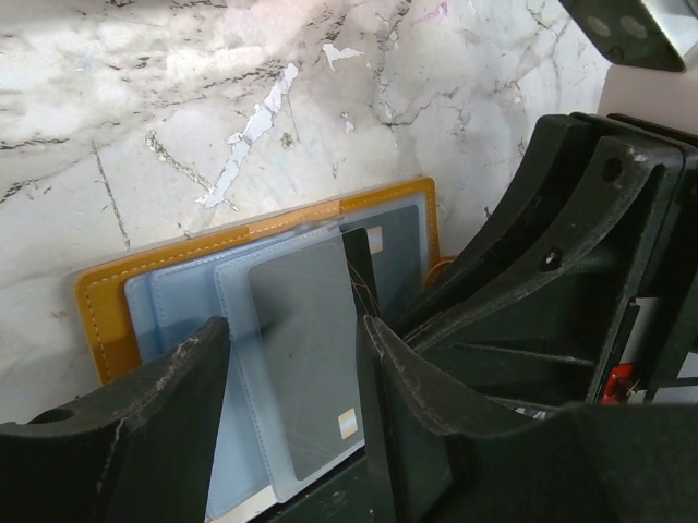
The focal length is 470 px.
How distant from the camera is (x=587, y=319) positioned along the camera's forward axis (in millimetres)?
171

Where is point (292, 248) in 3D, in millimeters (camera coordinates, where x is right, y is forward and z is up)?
(-21, 169, 4)

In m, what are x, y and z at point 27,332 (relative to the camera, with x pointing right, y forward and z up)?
(-0.089, 0.123, -0.020)

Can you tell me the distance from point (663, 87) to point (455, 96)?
88mm

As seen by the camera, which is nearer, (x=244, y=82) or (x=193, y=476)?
(x=193, y=476)

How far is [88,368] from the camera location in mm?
136

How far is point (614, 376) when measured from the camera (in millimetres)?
173

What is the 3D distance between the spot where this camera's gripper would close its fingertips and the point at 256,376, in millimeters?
29

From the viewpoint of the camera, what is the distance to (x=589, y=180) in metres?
0.156

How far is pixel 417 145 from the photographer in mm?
218

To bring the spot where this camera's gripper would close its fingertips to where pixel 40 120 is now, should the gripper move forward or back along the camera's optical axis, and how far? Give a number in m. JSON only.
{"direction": "back", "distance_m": 0.030}

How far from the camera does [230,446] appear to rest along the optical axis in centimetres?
16.1

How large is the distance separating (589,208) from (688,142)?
0.037 m

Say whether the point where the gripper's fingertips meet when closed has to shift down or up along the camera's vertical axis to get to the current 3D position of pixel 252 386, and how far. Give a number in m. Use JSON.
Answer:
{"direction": "down", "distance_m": 0.023}

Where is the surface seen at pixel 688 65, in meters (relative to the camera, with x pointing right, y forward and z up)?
(0.107, 0.156, 0.062)

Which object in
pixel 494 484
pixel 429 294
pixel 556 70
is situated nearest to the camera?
pixel 494 484

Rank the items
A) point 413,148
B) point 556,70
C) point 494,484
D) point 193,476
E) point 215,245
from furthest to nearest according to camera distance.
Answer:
point 556,70 > point 413,148 > point 215,245 > point 193,476 > point 494,484

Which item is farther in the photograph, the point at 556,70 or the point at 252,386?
the point at 556,70

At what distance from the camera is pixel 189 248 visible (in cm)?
14.8

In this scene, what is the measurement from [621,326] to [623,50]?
9.6 cm

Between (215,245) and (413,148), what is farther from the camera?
(413,148)

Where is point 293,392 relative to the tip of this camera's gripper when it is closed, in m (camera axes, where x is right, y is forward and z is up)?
(-0.003, 0.026, -0.028)

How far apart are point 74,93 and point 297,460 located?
5.72 inches

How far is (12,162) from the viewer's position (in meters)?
0.115

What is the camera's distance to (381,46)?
0.634ft

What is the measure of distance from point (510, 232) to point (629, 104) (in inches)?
2.39

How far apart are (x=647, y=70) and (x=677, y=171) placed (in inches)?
1.88
